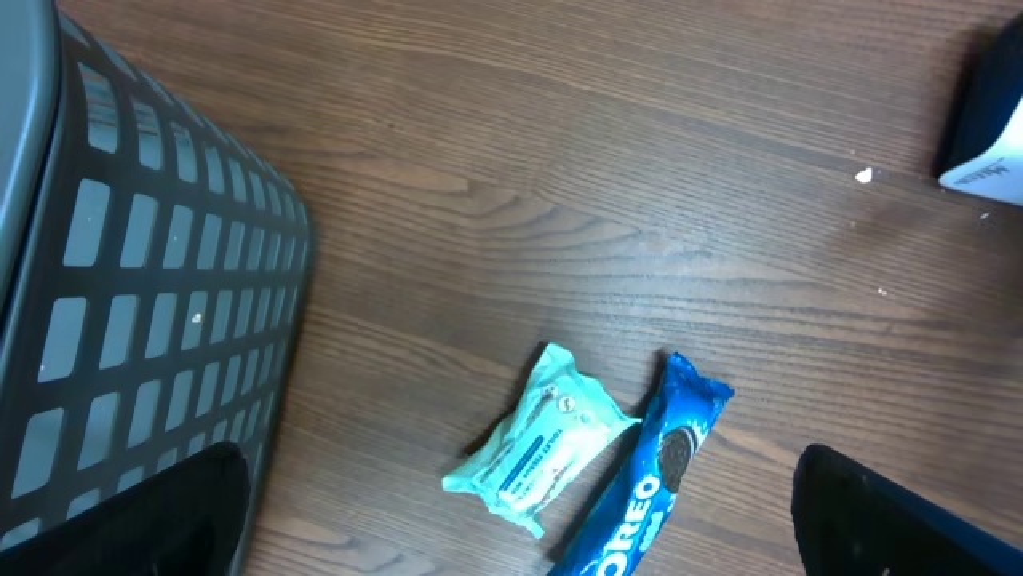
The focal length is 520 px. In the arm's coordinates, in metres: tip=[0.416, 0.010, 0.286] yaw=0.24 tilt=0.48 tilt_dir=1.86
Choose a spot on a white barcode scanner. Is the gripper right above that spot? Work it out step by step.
White barcode scanner: at (982, 167)
Going straight down, the gripper lands at: (521, 342)
Gap right in the image: about 0.294 m
Gap up in the image: about 0.122 m
Image right, in the arm's axes = (cos(yaw), sin(yaw)) = (cos(0.24), sin(0.24)) = (0.971, 0.238)
Image up, in the arm's axes = (-sin(yaw), cos(yaw)) = (-0.238, 0.971)
Move = gap right * image right + gap up * image up = 0.294 * (0.971, 0.238) + 0.122 * (-0.238, 0.971) = (0.256, 0.188) m
Goal = tip + move = (0.416, 0.010) + (0.256, 0.188) = (0.672, 0.198) m
Length of the move = sqrt(0.256^2 + 0.188^2) = 0.318 m
Lined up (within 0.02 m)? 0.318 >= 0.02, so no
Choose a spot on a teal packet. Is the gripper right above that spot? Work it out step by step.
Teal packet: at (566, 421)
Going straight down, the gripper lands at: (521, 342)
Gap right in the image: about 0.032 m
Gap up in the image: about -0.050 m
Image right, in the arm's axes = (cos(yaw), sin(yaw)) = (cos(0.24), sin(0.24)) = (0.971, 0.238)
Image up, in the arm's axes = (-sin(yaw), cos(yaw)) = (-0.238, 0.971)
Move = gap right * image right + gap up * image up = 0.032 * (0.971, 0.238) + (-0.050) * (-0.238, 0.971) = (0.043, -0.041) m
Goal = tip + move = (0.416, 0.010) + (0.043, -0.041) = (0.459, -0.031) m
Length of the move = sqrt(0.043^2 + (-0.041)^2) = 0.059 m
Lined up (within 0.02 m)? 0.059 >= 0.02, so no
